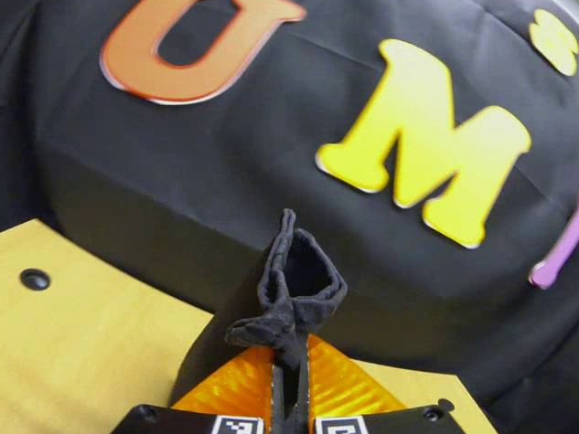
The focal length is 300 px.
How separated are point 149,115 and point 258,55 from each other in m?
0.20

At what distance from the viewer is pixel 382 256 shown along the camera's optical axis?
0.48 meters

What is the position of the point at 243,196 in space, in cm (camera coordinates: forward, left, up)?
(44.2, 7.0, 3.5)

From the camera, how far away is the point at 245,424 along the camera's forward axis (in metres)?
0.06

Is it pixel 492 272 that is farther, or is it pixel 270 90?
pixel 492 272

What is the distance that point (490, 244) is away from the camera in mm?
473

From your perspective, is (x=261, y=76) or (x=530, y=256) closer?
(x=261, y=76)

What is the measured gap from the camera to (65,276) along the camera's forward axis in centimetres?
39.6

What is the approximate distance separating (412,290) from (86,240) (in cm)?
62.7

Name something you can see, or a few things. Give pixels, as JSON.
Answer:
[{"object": "wooden table", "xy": [16, 362]}]

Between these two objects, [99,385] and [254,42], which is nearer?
[99,385]

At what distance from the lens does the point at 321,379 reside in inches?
3.66

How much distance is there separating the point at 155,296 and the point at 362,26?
0.66 metres

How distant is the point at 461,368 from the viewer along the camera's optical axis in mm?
596

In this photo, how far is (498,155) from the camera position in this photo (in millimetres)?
441

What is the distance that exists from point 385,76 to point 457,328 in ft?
1.99

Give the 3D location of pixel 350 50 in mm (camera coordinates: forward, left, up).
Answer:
(394, -96, 306)

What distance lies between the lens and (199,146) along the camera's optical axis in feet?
1.38
